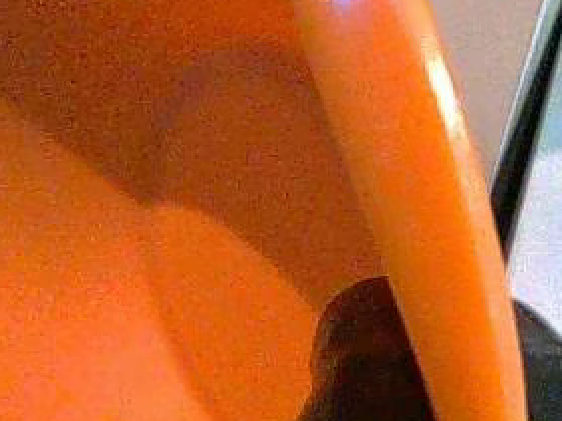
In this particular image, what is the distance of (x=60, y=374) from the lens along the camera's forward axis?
0.595 ft

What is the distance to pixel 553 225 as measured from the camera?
29.0 centimetres

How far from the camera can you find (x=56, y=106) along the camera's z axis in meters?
0.17

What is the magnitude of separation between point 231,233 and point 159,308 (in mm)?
29

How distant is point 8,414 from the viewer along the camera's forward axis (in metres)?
0.18

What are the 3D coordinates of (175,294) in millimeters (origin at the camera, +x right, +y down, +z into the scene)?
(-21, 17, 168)

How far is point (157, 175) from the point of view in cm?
16.4

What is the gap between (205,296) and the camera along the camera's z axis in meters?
0.16

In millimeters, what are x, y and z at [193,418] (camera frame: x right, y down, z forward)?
(-18, 43, 168)

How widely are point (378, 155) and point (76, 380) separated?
139mm

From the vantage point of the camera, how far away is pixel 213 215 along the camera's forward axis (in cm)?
15.6

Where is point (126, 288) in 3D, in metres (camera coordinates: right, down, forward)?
(-0.032, 0.017, 0.175)

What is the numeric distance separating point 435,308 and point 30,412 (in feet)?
0.48

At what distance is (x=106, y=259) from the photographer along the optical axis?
0.579ft

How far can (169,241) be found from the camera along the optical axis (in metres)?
0.17
